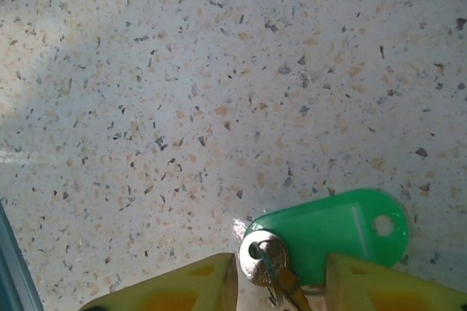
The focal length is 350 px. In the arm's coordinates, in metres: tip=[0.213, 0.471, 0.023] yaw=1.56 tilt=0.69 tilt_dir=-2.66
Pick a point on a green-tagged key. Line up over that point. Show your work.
Green-tagged key: pixel (331, 228)
Going straight down, the gripper lands at: (287, 266)
Gap right in the image ≈ 0.013 m
Gap up in the image ≈ 0.011 m
Image right, in the arm's axes = (cos(yaw), sin(yaw)) = (cos(1.56), sin(1.56)) = (0.011, 1.000)
Image up, in the arm's axes = (-sin(yaw), cos(yaw)) = (-1.000, 0.011)
Move = gap right × image right + gap up × image up = 0.013 × (0.011, 1.000) + 0.011 × (-1.000, 0.011) = (-0.011, 0.013) m
New position = tip + move = (0.213, 0.471) + (-0.011, 0.013) = (0.202, 0.484) m
Distance to move = √((-0.011)² + 0.013²) = 0.017 m
Lined up to begin with (within 0.02 m)? 0.017 < 0.02, so yes
